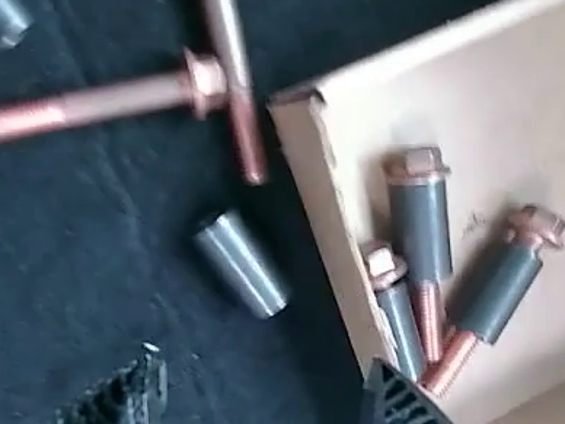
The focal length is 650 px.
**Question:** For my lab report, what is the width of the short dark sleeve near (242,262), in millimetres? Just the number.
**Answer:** 16

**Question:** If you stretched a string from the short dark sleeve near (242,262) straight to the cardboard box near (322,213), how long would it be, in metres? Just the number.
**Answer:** 0.030

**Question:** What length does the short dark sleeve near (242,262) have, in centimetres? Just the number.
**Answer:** 3.8

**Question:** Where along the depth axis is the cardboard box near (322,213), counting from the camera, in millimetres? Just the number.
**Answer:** 206

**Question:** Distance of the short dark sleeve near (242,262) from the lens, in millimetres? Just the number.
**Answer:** 205

